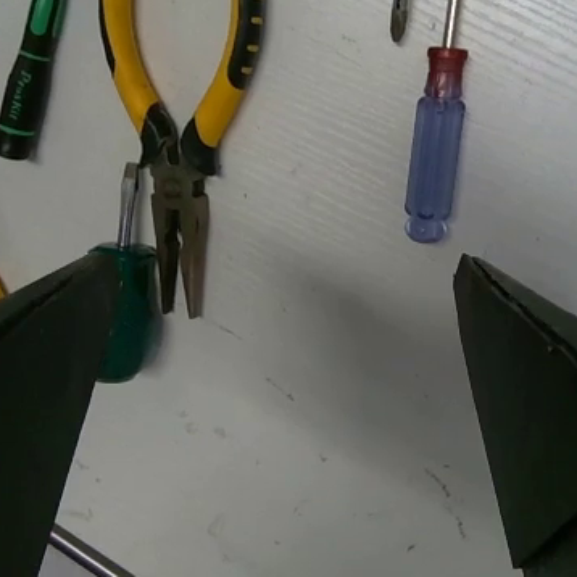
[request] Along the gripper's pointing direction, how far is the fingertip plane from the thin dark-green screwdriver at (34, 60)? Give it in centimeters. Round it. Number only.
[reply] 14
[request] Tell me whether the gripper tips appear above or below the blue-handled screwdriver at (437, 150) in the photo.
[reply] below
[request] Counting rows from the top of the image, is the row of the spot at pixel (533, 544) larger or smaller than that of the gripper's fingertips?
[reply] larger
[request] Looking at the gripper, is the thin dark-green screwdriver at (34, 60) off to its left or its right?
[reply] left
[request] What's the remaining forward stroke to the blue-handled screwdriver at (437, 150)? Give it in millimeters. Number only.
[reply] 83
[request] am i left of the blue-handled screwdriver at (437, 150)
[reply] yes
